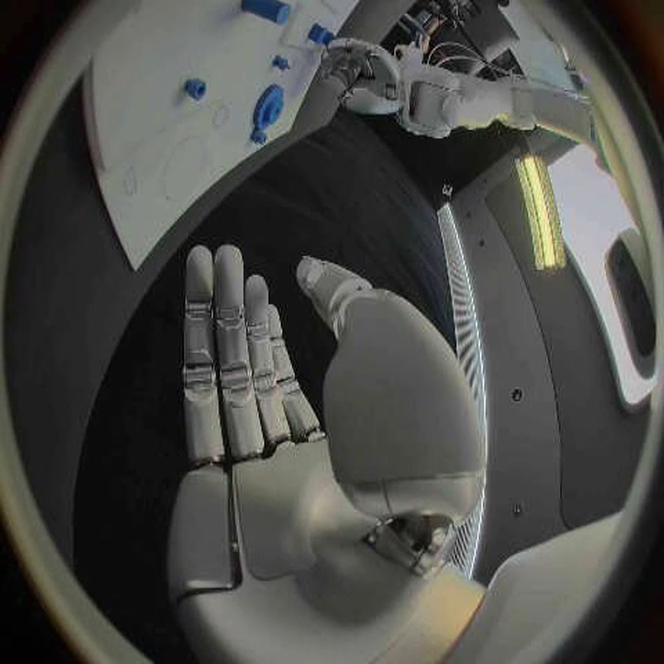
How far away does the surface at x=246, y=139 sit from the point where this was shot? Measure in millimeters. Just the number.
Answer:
211
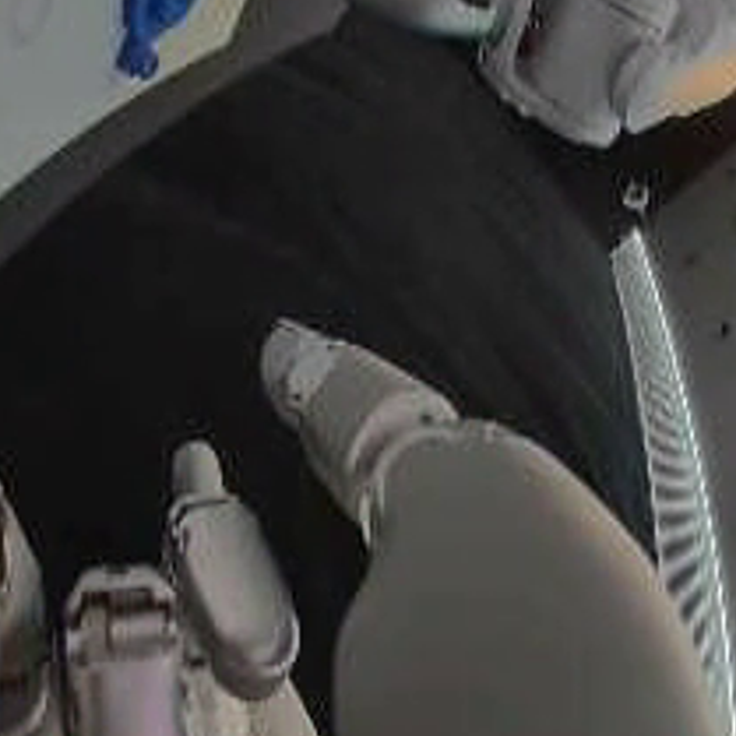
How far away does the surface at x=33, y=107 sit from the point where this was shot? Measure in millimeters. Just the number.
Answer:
206
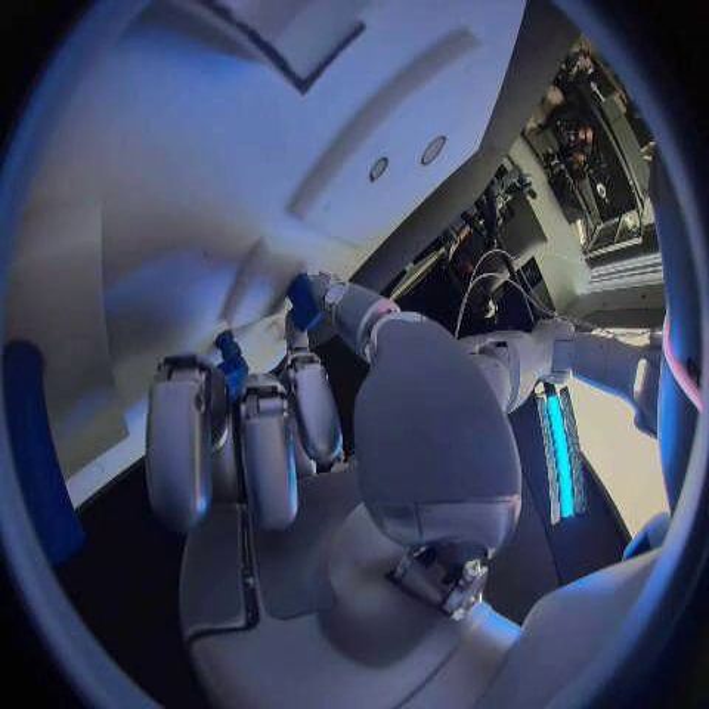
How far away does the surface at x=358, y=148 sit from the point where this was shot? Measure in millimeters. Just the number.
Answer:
68
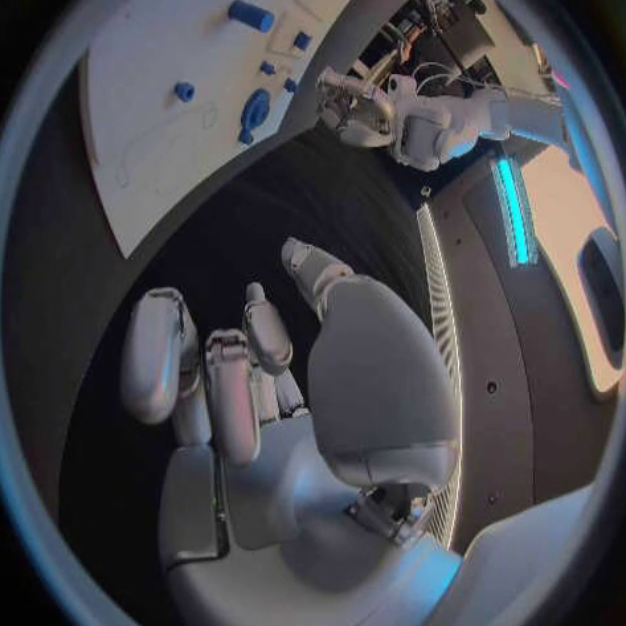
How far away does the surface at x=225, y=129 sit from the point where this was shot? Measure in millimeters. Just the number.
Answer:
183
